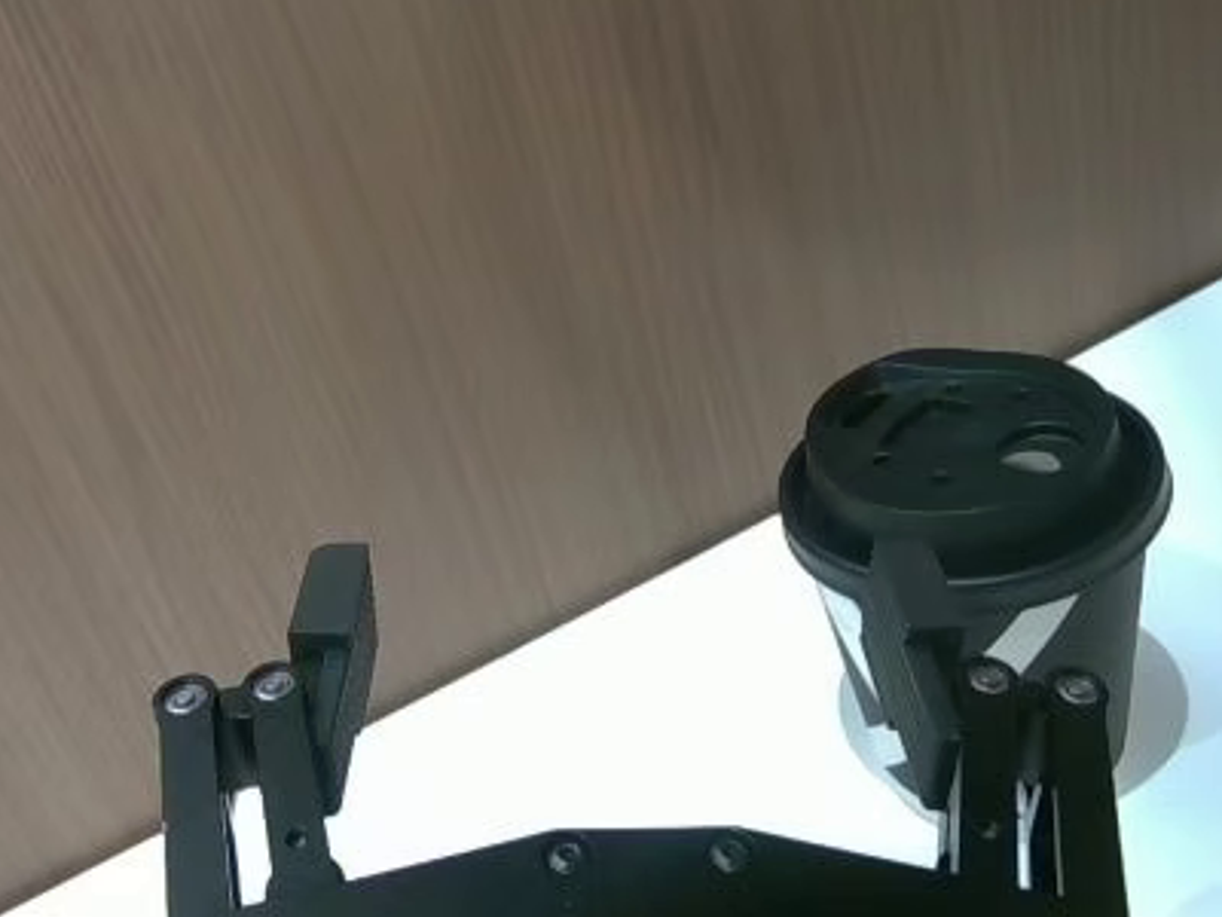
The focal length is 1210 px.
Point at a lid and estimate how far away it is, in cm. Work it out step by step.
Location: (997, 460)
Opposite edges: (788, 461), (1169, 493)
Size in the image = sqrt((1169 - 788)**2 + (493 - 461)**2) = 382 px
Physical size ~ 8.7 cm
Distance from the camera = focal length * physical size / size in the image = 1210 * 8.7 / 382 = 27.6 cm
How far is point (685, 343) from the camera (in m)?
0.426
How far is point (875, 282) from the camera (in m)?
0.454
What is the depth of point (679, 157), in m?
0.402
